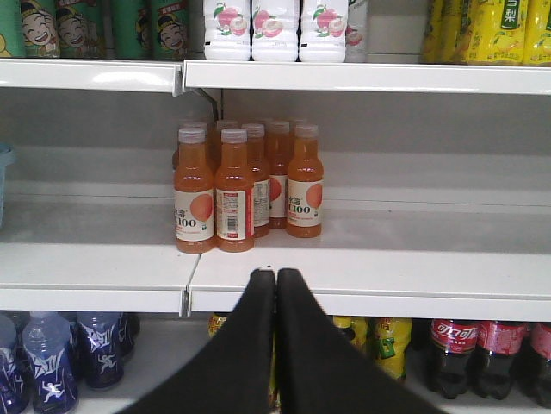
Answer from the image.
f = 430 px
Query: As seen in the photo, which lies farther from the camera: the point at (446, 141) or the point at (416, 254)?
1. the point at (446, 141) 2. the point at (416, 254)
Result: 1
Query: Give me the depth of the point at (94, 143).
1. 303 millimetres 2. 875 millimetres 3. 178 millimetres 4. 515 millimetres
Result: 2
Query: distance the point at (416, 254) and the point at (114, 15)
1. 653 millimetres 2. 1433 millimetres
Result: 1
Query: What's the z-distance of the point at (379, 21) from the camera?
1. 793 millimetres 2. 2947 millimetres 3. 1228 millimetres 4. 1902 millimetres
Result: 1
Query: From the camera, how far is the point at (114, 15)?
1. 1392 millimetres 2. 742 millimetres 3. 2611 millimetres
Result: 2
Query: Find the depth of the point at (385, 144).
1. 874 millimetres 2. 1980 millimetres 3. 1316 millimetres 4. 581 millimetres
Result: 1
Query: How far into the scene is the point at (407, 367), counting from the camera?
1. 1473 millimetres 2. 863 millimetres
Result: 2
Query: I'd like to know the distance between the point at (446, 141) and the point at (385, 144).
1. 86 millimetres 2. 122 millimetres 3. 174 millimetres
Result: 2
